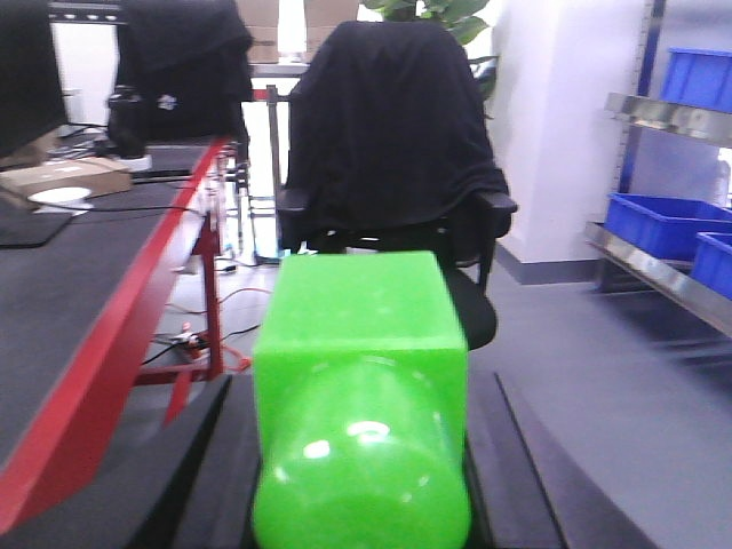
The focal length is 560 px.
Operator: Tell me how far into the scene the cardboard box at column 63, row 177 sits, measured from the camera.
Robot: about 3.9 feet
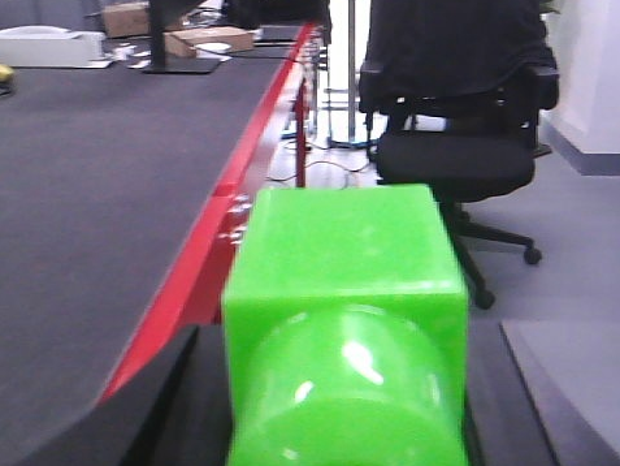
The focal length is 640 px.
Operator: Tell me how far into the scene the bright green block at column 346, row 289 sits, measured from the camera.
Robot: about 0.3 feet
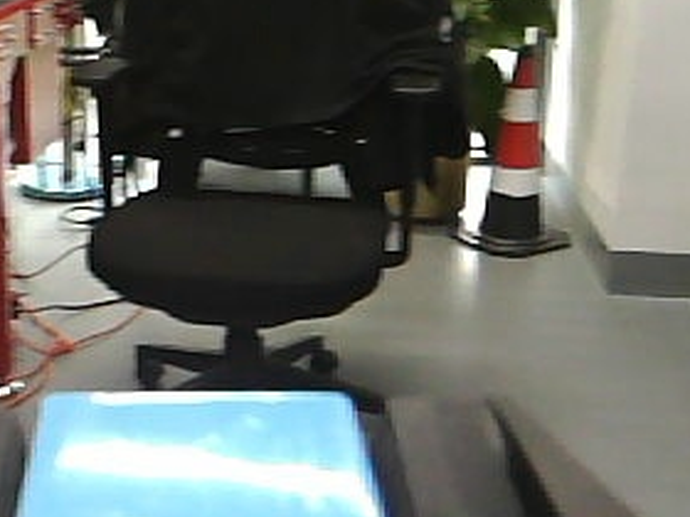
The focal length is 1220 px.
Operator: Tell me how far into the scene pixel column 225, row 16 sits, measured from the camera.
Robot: about 7.2 feet
